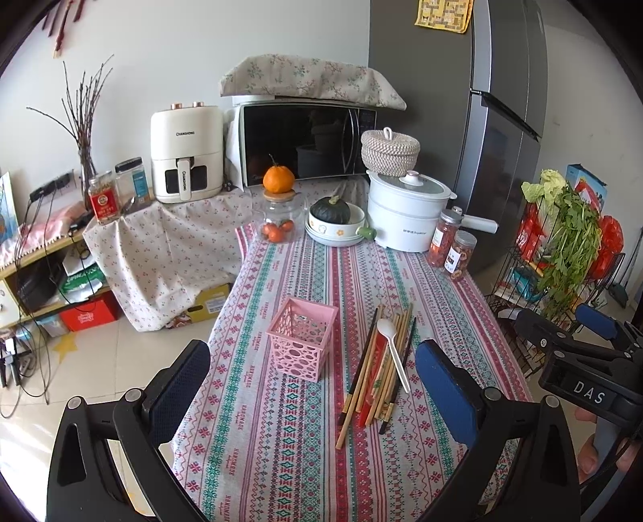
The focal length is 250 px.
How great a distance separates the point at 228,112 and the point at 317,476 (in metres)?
0.957

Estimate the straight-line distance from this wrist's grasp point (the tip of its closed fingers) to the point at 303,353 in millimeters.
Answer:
200

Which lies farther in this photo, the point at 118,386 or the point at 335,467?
the point at 118,386

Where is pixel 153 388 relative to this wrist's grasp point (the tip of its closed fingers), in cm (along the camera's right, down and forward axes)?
(-5.8, 0.7, -6.3)

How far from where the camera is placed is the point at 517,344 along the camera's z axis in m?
0.503

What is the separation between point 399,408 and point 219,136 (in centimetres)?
81.3

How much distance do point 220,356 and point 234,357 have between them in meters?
0.026

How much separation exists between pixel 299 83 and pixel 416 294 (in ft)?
2.064

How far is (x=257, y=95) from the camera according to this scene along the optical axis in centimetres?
51.9

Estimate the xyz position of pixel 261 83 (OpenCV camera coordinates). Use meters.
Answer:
(-0.133, -0.476, 0.482)

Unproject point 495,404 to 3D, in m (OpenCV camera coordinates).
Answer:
(0.062, 0.046, 0.058)

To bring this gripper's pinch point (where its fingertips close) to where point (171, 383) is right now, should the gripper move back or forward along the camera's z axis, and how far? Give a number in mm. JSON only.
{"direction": "back", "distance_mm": 58}

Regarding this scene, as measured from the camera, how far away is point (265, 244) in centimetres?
65.0

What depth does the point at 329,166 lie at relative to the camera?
773 mm

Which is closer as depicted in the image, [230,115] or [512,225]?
[230,115]

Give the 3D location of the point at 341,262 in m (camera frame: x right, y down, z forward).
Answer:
(0.066, -0.021, 0.605)

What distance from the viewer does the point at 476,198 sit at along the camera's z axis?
2.282 ft

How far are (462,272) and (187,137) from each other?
825mm

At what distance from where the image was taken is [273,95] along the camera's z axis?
539 mm

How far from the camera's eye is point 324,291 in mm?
518

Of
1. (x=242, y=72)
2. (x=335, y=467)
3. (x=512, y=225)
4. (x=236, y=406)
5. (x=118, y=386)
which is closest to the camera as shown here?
(x=335, y=467)

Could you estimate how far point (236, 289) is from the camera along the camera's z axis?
50.8 centimetres

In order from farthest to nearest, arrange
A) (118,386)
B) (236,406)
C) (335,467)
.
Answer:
(118,386) → (236,406) → (335,467)

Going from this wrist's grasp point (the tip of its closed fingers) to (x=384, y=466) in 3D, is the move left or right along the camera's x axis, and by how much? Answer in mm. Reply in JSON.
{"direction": "right", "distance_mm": 92}

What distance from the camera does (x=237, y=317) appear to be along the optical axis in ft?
1.468

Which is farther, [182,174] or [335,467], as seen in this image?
[182,174]

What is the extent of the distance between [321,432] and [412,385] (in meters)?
0.163
